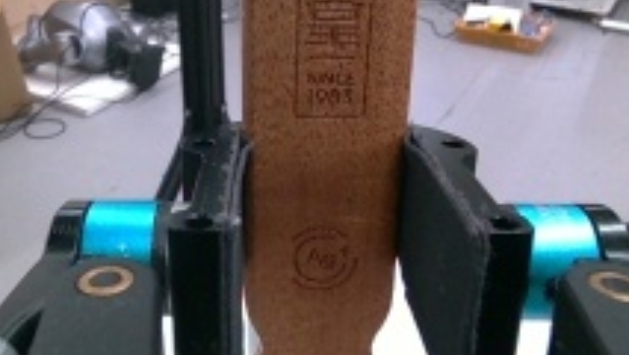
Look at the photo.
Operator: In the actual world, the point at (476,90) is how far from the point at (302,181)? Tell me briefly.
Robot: Straight line: 258 cm.
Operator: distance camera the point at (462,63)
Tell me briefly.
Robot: About 282 cm from the camera.
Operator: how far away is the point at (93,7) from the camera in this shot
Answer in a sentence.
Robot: Its depth is about 250 cm.
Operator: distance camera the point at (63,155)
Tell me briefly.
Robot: Close to 205 cm.
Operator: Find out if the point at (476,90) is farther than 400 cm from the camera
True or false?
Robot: False
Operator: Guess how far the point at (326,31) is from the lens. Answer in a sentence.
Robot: I'd estimate 9 cm.
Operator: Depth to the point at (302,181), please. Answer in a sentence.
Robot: The camera is 10 cm from the point at (302,181).
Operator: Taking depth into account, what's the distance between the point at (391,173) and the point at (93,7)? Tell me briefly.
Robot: roughly 266 cm
